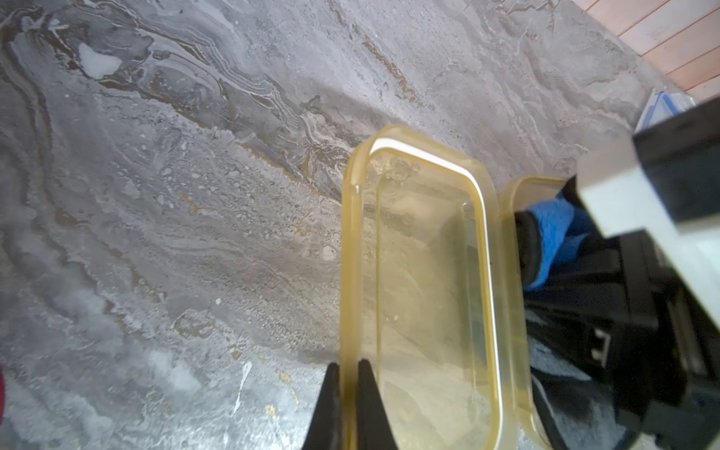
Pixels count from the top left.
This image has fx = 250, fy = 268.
the depth at pixel (193, 31), in m? Number only.
0.172
Looking at this photo, what's the depth of pixel (387, 68), in m? Number only.
0.222
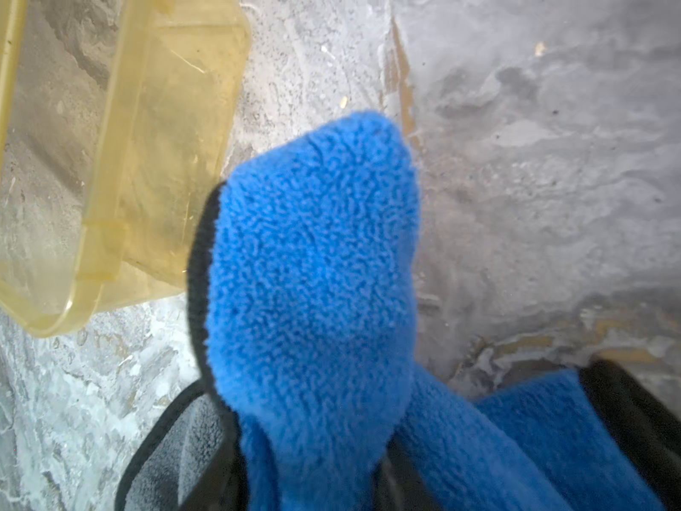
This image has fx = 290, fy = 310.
the depth at pixel (99, 40), in m? Number only.
0.193
Looking at this photo, what's the depth of pixel (628, 483), in m? Number only.
0.093
